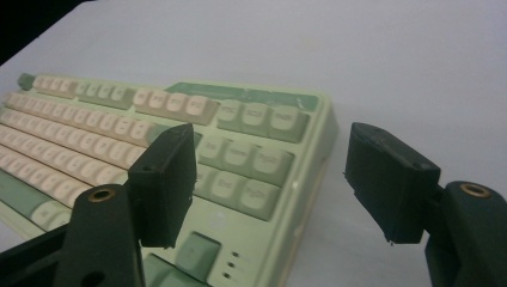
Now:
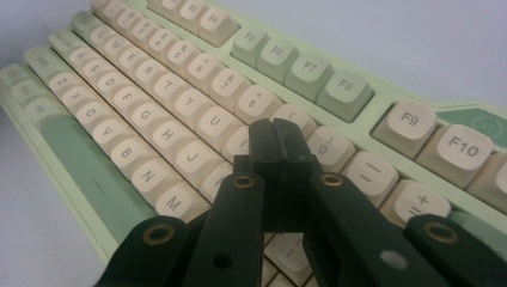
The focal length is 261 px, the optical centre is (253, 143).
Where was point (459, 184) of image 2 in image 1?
[162, 115]
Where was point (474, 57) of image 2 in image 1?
[221, 60]
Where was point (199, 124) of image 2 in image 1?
[56, 138]
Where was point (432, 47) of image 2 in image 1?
[203, 61]
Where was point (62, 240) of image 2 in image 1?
out of view
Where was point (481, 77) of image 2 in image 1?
[223, 68]
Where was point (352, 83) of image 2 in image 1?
[122, 90]
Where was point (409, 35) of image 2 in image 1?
[193, 59]
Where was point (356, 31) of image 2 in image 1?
[166, 67]
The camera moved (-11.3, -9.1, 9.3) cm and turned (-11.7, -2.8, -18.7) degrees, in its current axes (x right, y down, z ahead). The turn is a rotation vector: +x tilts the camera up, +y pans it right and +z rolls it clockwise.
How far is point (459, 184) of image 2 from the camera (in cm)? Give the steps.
In image 1: (162, 115)
Lens distortion: small
Corrected for the turn = (162, 115) rotated by (11.7, 2.8, 18.7) degrees = (194, 33)
Shift in x = 194 − 459 = -265 px
Pixels from centre = 194 − 253 = -59 px
Depth = (focal length × move right − pixels from centre × move ahead) ÷ shift = (261 × (-11.3) − (-59) × 9.3) ÷ (-265) = (-2949.3 − (-548.7)) ÷ (-265) = -2400.6 ÷ (-265) = 9.1 cm
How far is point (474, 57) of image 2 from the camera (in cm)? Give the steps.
In image 1: (221, 60)
Lens distortion: small
Corrected for the turn = (221, 60) rotated by (11.7, 2.8, 18.7) degrees = (271, -7)
Shift in x = 271 − 474 = -203 px
Pixels from centre = 271 − 253 = 18 px
Depth = (focal length × move right − pixels from centre × move ahead) ÷ shift = (261 × (-11.3) − 18 × 9.3) ÷ (-203) = (-2949.3 − 167.4) ÷ (-203) = -3116.7 ÷ (-203) = 15.4 cm
